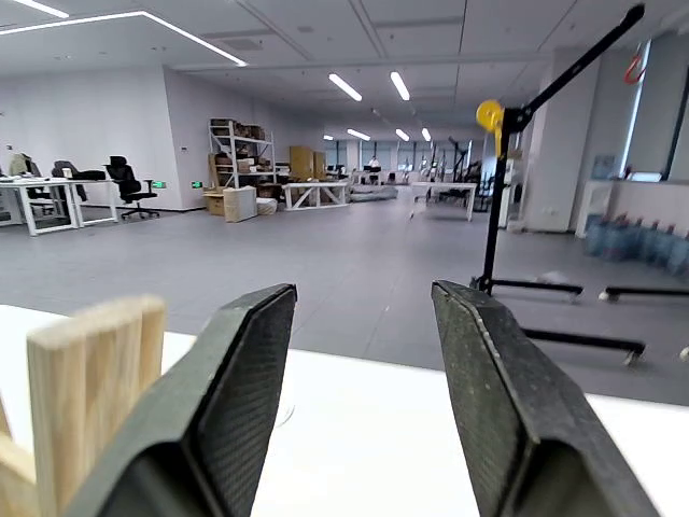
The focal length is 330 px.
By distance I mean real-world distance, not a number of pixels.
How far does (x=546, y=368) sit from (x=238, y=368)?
57 millimetres

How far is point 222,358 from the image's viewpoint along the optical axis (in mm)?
61

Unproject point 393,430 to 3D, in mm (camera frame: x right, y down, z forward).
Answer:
(41, 177, 372)

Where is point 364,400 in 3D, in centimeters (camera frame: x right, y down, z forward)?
(1.0, 16.1, 41.9)

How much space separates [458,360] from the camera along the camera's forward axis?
0.256ft

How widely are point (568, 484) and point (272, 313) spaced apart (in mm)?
65

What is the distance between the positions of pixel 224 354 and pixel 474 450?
0.183 ft

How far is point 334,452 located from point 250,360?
32.3 centimetres

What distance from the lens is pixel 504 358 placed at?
0.198 feet

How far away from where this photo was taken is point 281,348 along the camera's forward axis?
0.088 meters

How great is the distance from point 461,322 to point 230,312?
0.172ft

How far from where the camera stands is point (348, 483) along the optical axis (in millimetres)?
311

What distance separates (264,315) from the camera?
75 mm

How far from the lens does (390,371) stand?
18.75 inches

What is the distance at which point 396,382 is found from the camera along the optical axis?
0.452 meters

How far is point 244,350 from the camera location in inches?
2.60

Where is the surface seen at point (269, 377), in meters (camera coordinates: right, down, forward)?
(-0.021, 0.025, 0.079)
